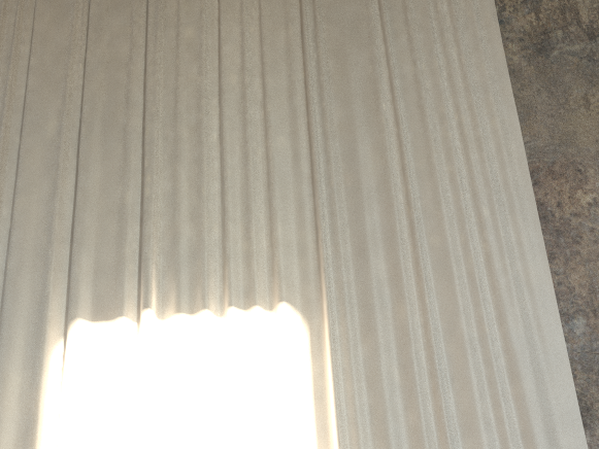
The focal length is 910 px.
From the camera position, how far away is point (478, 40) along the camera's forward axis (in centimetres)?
788

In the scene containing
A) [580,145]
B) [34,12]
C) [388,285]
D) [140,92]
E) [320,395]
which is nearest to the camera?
[320,395]

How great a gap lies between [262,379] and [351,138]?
218 centimetres

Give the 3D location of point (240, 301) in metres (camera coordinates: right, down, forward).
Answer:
(-0.44, 0.58, 6.78)

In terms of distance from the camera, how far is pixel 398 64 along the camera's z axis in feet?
25.8

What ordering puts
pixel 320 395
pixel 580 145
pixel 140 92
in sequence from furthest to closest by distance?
pixel 140 92, pixel 580 145, pixel 320 395

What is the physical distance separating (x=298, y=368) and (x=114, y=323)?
57.0 inches

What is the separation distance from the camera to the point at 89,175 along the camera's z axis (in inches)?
294

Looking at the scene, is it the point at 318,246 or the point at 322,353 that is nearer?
the point at 322,353

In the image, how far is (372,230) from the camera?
6.99m

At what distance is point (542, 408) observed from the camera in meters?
6.15

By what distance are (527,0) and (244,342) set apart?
4.02 metres

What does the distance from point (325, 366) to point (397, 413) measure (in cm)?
61

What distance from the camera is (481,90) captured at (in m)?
7.62

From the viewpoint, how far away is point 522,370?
248 inches

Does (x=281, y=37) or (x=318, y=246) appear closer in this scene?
(x=318, y=246)

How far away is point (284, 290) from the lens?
676cm

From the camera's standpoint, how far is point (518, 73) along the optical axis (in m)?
7.87

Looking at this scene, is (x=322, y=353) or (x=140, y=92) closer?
(x=322, y=353)

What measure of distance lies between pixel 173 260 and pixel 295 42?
2326 mm

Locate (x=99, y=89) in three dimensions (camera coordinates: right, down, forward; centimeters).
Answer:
(-177, -120, 799)

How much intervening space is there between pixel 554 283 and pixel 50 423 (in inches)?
151

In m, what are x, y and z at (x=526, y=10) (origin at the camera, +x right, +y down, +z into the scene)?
(1.93, -1.83, 8.22)
